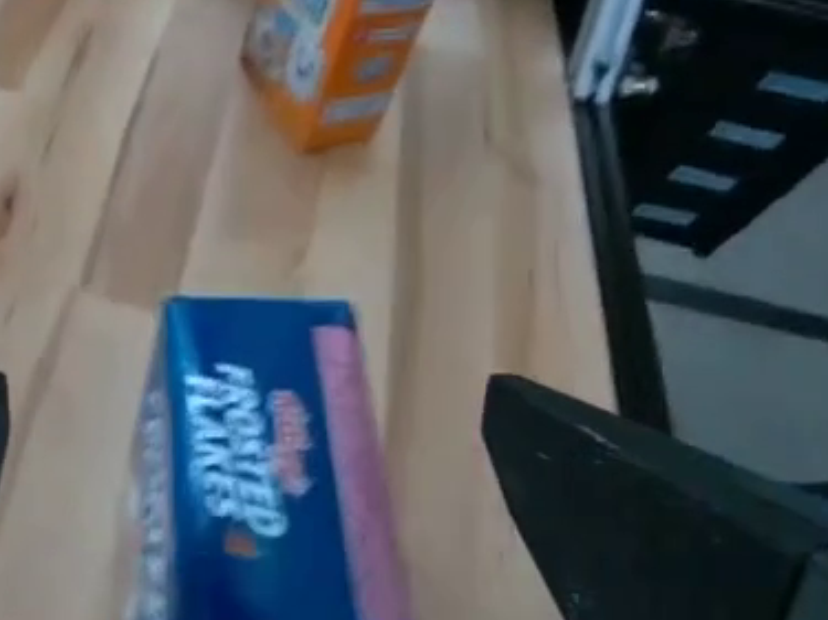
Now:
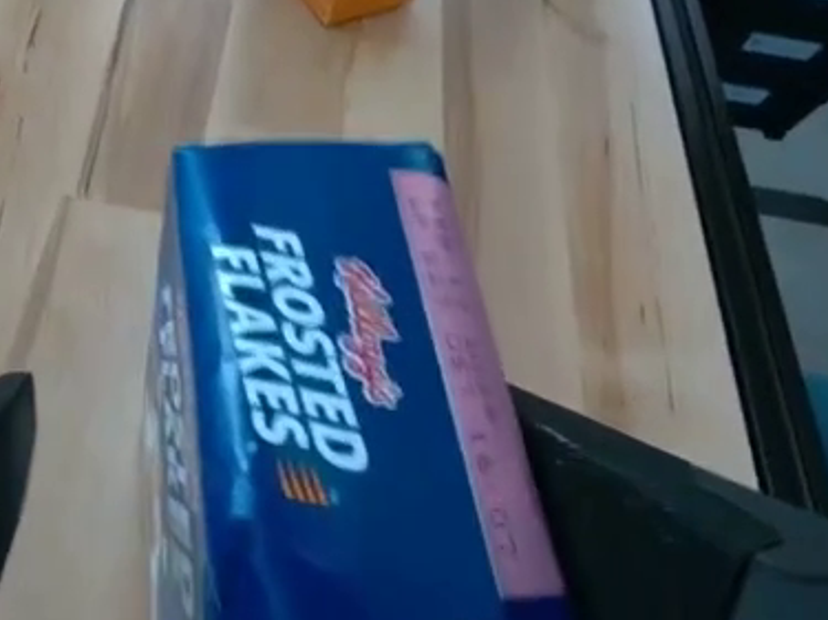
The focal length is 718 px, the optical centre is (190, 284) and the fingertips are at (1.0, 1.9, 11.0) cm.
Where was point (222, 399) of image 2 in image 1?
[187, 485]
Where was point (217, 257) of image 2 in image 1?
[189, 384]
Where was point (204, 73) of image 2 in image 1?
[193, 190]
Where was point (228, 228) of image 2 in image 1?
[199, 363]
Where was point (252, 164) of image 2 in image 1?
[220, 315]
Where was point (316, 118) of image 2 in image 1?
[289, 234]
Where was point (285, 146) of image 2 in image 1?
[245, 301]
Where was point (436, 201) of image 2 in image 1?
[346, 350]
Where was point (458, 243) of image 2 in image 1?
[360, 381]
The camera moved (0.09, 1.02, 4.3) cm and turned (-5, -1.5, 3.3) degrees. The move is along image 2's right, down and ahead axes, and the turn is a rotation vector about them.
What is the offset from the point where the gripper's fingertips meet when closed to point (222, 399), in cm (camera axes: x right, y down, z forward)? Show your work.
In image 1: (187, 485)
Lens distortion: small, but there's too little parallax to triangulate reliably
Depth by eye ≈ 8.2 cm
Right of the camera = (x − centre x) × depth ÷ focal length = (222 − 190) × 8.2 ÷ 718 = 0.4 cm
Down from the camera = (y − centre y) × depth ÷ focal length = (399 − 284) × 8.2 ÷ 718 = 1.3 cm
From the fingertips = (right, down, depth) − fingertips = (0.4, 1.3, 8.2) − (1.0, 1.9, 11.0) = (-0.6, -0.6, -2.8) cm
Would the fingertips close on that exact spot? maybe
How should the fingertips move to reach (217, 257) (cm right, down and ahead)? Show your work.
In image 1: (189, 384)
Lens distortion: small
Corrected for the turn = (189, 384) rotated by (5, 1.5, -3.3) degrees = (212, 320)
Shift in y = 320 − 257 = 63 px
Pixels from centre = 320 − 284 = 36 px
Depth = (focal length × move down − pixels from centre × move ahead) ÷ shift = (718 × 1.02 − 36 × 4.3) ÷ 63 = (732.36 − 154.8) ÷ 63 = 577.56 ÷ 63 = 9.2 cm
Right of the camera = (x − centre x) × depth ÷ focal length = (217 − 190) × 9.2 ÷ 718 = 0.3 cm
Down from the camera = (y − centre y) × depth ÷ focal length = (257 − 284) × 9.2 ÷ 718 = -0.3 cm
From the fingertips = (right, down, depth) − fingertips = (0.3, -0.3, 9.2) − (1.0, 1.9, 11.0) = (-0.7, -2.2, -1.8) cm
Would the fingertips close on that exact spot? no
